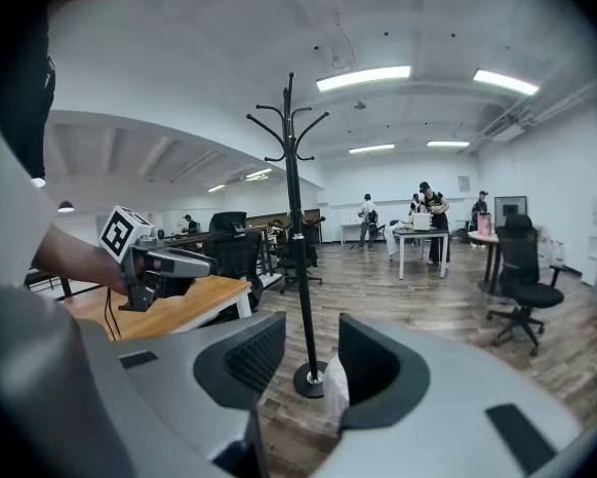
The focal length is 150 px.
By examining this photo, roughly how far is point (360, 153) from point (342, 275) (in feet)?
14.073

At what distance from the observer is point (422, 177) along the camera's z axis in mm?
3913

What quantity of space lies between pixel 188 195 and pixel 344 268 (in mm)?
6378

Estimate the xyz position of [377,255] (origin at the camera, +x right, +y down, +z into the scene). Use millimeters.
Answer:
(1937, 412, 3479)

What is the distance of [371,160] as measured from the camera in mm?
4566

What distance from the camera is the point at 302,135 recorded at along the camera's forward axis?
631mm

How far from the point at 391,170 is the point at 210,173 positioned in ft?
21.892

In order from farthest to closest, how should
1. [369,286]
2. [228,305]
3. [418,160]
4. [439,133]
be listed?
[418,160]
[439,133]
[369,286]
[228,305]

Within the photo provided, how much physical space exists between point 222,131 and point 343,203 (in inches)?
173.72

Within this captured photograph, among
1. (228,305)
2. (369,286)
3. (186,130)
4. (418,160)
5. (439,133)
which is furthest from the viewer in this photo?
(418,160)

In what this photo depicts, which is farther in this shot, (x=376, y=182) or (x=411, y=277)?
(x=376, y=182)

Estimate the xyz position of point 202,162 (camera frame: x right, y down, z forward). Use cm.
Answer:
(-334.5, -263.1, 466.7)

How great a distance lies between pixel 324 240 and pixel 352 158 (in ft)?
10.364

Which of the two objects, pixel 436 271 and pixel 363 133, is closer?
pixel 436 271

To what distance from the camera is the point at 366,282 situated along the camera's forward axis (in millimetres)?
2187

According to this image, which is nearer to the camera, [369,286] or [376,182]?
[369,286]

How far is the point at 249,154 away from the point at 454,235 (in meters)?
6.065

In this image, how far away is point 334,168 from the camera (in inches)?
203.84

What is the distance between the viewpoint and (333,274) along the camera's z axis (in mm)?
2728

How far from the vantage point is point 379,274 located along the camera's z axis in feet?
7.915

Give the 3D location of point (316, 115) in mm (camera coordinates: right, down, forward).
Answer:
(346, -2728, 2881)

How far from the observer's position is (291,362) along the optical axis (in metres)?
0.993

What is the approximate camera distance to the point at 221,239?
105.3cm
